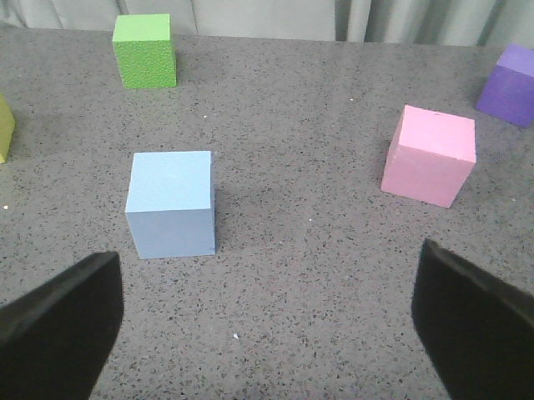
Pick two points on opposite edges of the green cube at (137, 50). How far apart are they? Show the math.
Real size ≈ 6.2 cm
Edges: (115, 52), (174, 49)
Size in pixels = √((174 - 115)² + (52 - 49)²) = 59 px
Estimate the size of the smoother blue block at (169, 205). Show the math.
Real size ≈ 8.3 cm
Edges: (168, 152), (171, 257)
Size in pixels = √((171 - 168)² + (257 - 152)²) = 105 px
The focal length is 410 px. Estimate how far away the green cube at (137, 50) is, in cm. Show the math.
Depth = focal length × real size / size in pixels = 410 × 6.2 / 59 = 43.1 cm
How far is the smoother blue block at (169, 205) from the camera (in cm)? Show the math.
Depth = focal length × real size / size in pixels = 410 × 8.3 / 105 = 32.4 cm
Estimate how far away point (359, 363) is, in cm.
28.0
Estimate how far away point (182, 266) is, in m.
0.326
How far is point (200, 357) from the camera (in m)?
0.279
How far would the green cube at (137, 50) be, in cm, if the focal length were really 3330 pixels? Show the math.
Depth = focal length × real size / size in pixels = 3330 × 6.2 / 59 = 349.9 cm
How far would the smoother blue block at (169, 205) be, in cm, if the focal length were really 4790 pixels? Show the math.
Depth = focal length × real size / size in pixels = 4790 × 8.3 / 105 = 378.6 cm
